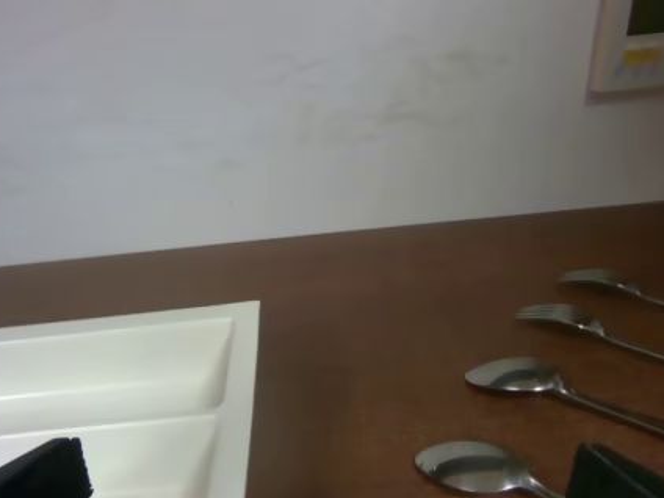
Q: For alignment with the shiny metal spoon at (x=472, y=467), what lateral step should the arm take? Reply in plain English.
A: 3.4 in to the right to line up with the shiny metal spoon at (x=472, y=467).
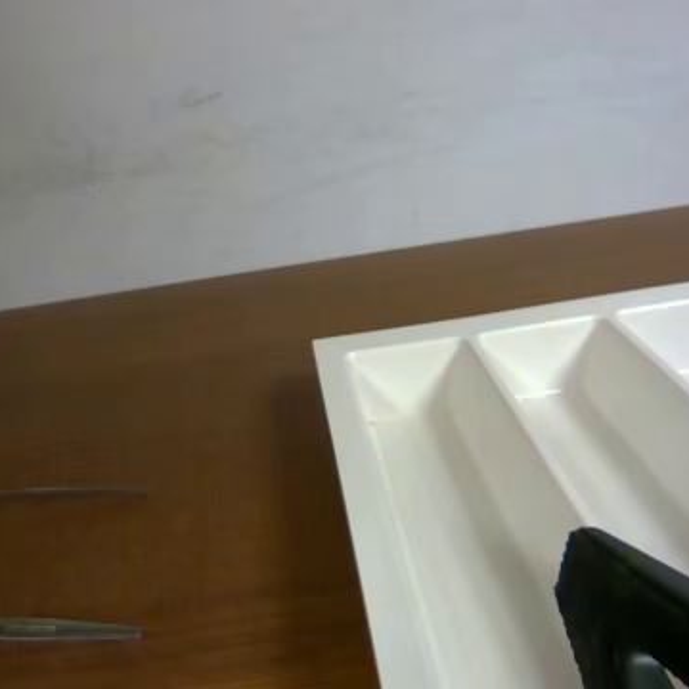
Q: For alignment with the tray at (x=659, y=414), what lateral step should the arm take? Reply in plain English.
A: 7.8 in to the right to line up with the tray at (x=659, y=414).
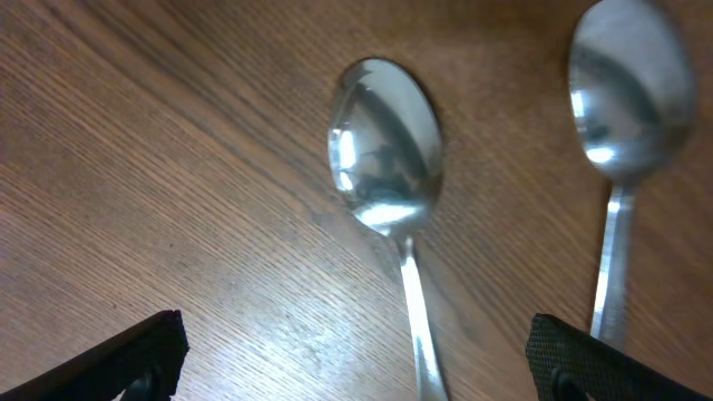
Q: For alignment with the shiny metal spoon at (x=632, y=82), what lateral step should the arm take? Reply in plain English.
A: 4.2 in to the right to line up with the shiny metal spoon at (x=632, y=82).
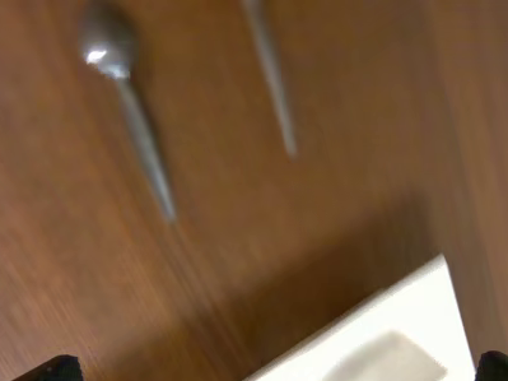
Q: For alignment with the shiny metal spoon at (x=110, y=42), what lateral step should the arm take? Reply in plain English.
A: 3.9 in to the left to line up with the shiny metal spoon at (x=110, y=42).
